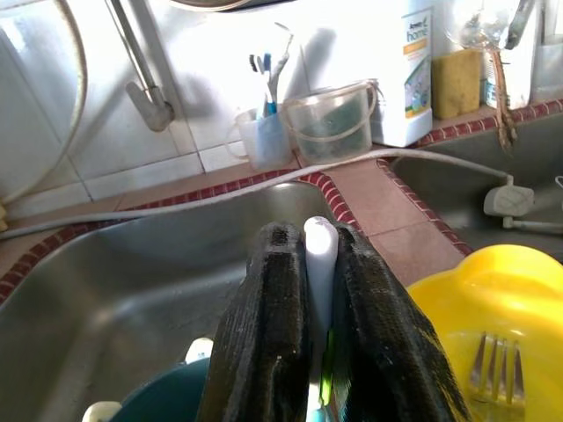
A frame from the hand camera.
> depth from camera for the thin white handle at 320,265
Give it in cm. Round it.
The depth is 8cm.
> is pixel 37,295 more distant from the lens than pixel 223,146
no
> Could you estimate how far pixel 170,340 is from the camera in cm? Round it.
Maybe 48cm.
